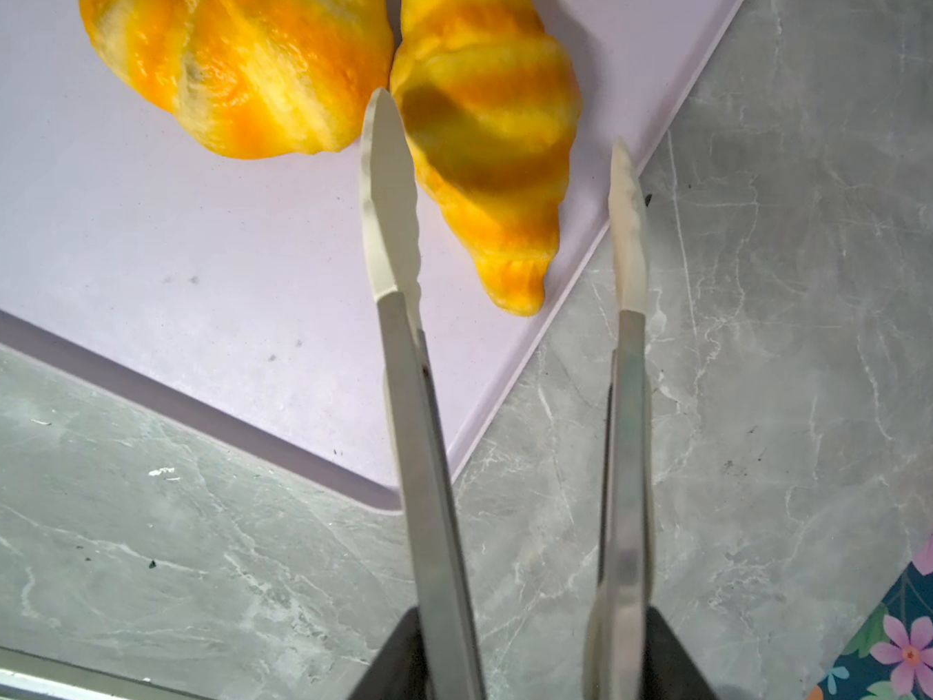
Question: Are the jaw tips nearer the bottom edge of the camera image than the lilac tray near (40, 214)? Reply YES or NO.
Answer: YES

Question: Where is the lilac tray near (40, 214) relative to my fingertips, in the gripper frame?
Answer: left by 204mm, then up by 53mm, then forward by 141mm

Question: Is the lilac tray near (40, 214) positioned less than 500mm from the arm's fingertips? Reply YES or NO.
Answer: YES

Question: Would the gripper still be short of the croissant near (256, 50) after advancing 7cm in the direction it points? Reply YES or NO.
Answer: YES

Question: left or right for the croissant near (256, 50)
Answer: left

